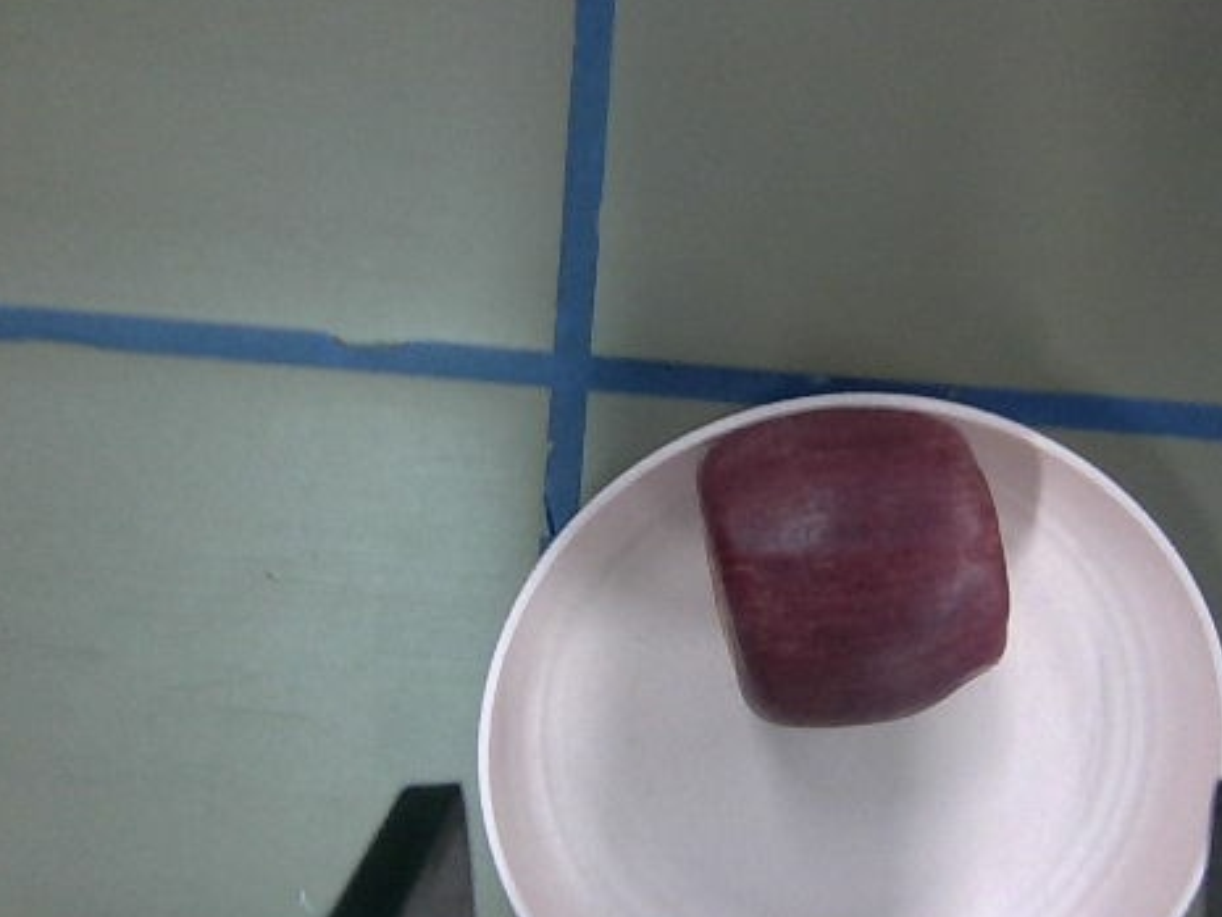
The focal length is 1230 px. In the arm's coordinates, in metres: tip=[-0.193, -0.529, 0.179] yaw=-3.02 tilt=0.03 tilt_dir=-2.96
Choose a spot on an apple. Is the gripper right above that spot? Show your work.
Apple: pixel (858, 568)
Going straight down, the gripper lands at: (796, 613)
Offset right in the image ≈ 0.013 m
Offset up in the image ≈ 0.008 m
Image right, in the arm's axes = (cos(yaw), sin(yaw)) = (cos(-3.02), sin(-3.02)) = (-0.993, -0.121)
Image up, in the arm's axes = (-sin(yaw), cos(yaw)) = (0.121, -0.993)
Move = offset right × image right + offset up × image up = 0.013 × (-0.993, -0.121) + 0.008 × (0.121, -0.993) = (-0.012, -0.010) m
New position = tip + move = (-0.193, -0.529) + (-0.012, -0.010) = (-0.205, -0.539) m
Length of the move = √((-0.012)² + (-0.010)²) = 0.016 m
Lined up (within 0.02 m)? 0.016 < 0.02, so yes
